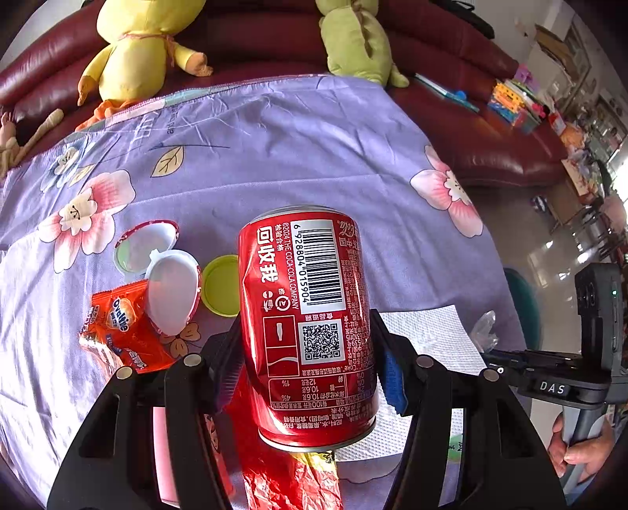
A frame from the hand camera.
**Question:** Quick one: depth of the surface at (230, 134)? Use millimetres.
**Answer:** 287 mm

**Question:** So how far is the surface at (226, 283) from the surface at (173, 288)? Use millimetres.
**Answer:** 49 mm

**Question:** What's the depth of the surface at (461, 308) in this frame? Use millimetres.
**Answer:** 231 mm

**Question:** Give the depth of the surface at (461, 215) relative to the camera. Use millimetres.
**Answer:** 293 mm

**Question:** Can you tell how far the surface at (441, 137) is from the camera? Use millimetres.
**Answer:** 552 mm

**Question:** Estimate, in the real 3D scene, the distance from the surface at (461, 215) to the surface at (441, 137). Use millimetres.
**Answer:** 414 mm

